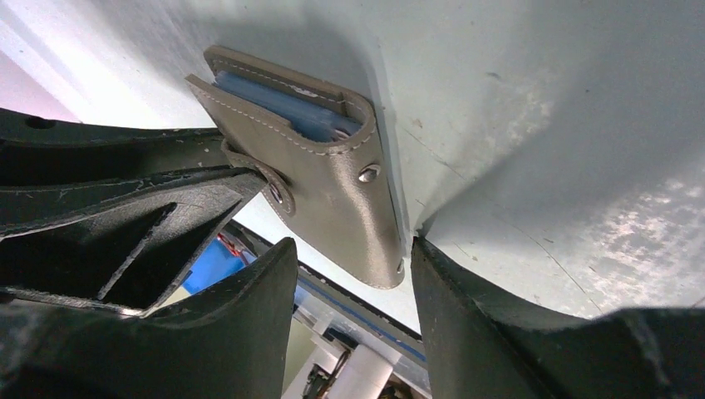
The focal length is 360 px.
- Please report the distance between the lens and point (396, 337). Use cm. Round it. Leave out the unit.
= 37
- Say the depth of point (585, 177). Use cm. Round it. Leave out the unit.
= 7
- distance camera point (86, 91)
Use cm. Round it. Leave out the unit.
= 32
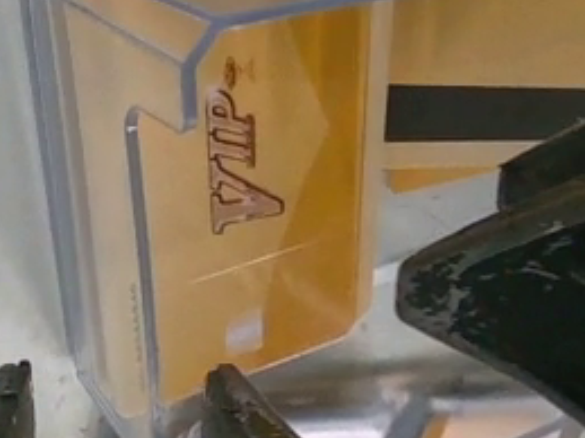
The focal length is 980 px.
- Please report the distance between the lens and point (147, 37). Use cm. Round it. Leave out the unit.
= 17
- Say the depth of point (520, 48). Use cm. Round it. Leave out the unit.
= 23
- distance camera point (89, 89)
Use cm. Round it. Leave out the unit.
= 18
